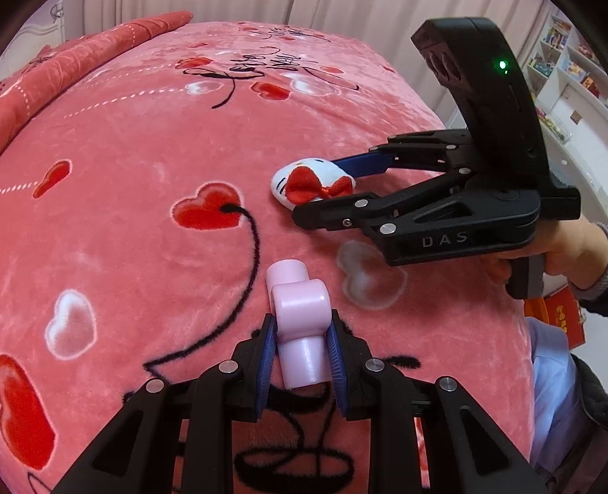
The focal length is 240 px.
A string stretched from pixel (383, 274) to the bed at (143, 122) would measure 11.5 inches.
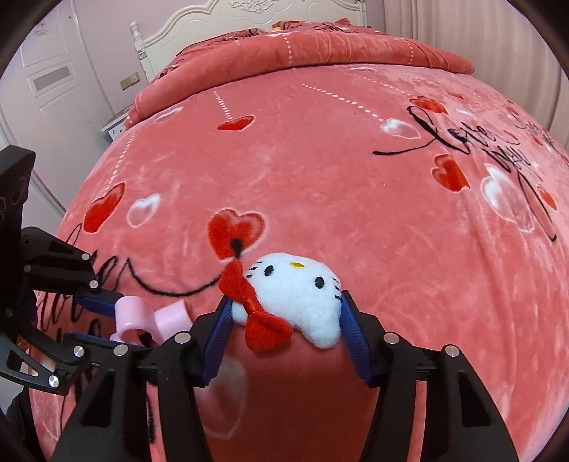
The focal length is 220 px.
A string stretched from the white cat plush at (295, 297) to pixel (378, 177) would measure 5.5 inches.
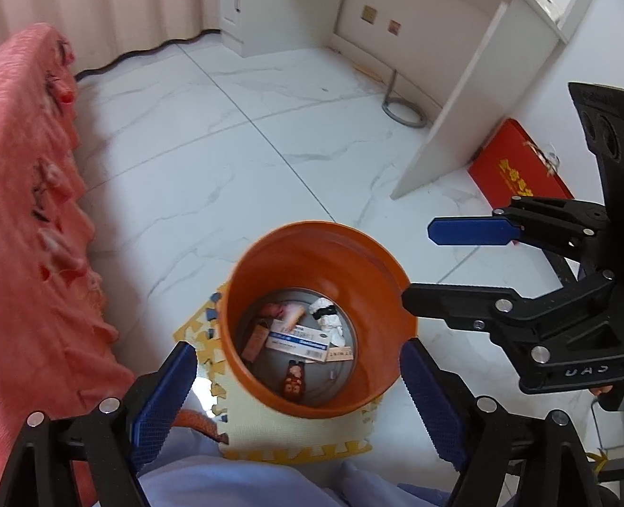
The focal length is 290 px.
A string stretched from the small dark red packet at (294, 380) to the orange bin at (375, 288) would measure 8.7 inches.
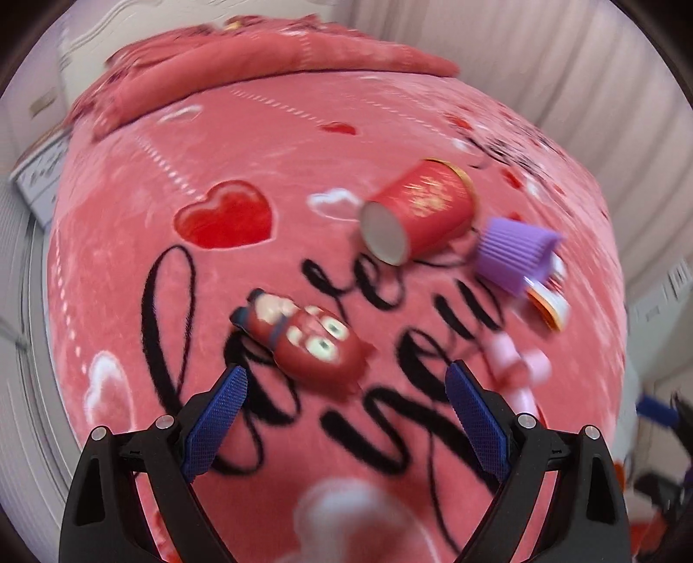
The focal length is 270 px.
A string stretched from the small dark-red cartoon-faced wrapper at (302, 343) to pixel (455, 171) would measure 7.0 inches.
